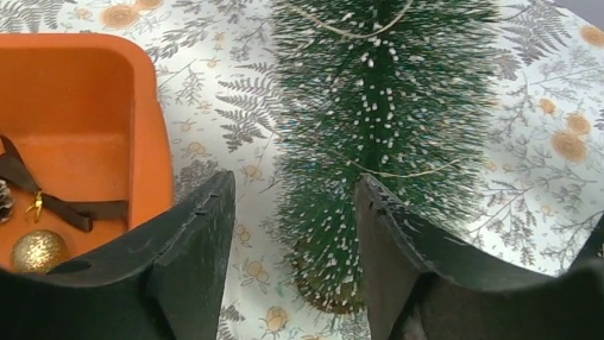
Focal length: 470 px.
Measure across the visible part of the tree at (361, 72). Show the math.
Real size ≈ 9.8 cm
Edge pixels: (278, 74), (493, 71)
Size in the image = √((493 − 278)² + (74 − 71)²) = 215 px
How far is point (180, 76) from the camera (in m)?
0.50
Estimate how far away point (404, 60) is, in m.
0.20
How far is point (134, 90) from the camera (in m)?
0.35
